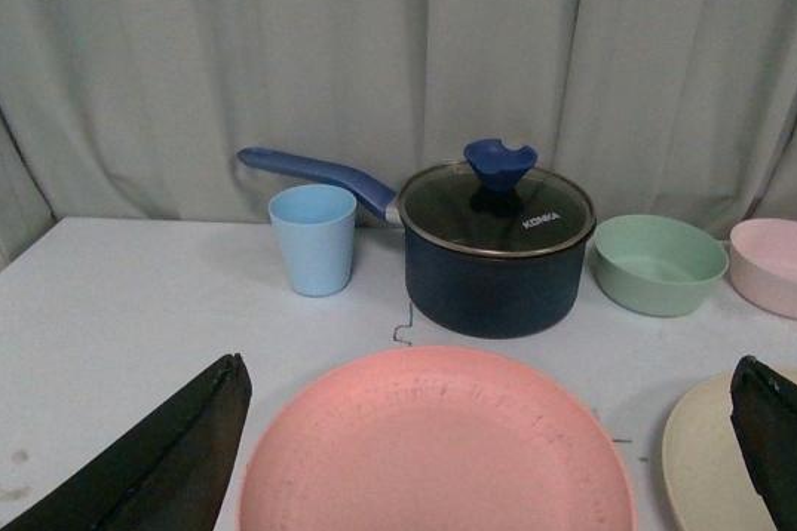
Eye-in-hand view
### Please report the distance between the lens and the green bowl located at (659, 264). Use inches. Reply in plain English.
Looking through the camera, the green bowl located at (659, 264) is about 23.4 inches away.

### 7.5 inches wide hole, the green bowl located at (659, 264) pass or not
yes

